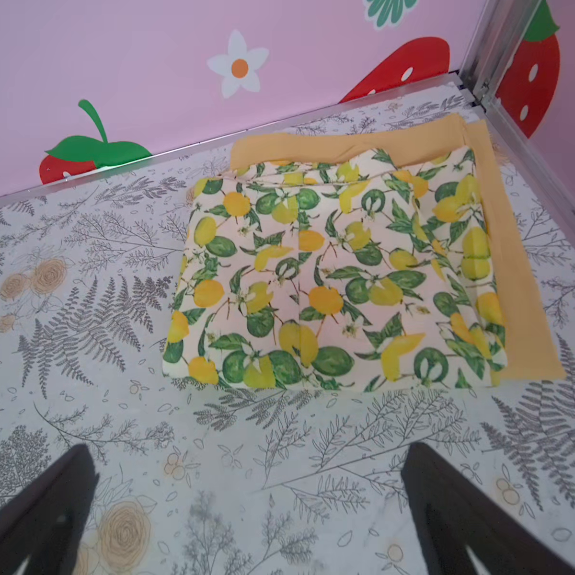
How far is the yellow skirt at column 524, row 297 from where the picture was taken?
[a] 42 cm
[b] 24 cm
[c] 8 cm
[d] 14 cm
b
The lemon skirt at column 337, row 279 width?
[a] 23 cm
[b] 13 cm
a
How much distance separates the camera from the lemon skirt at column 337, row 279?
[a] 24 cm
[b] 51 cm
a
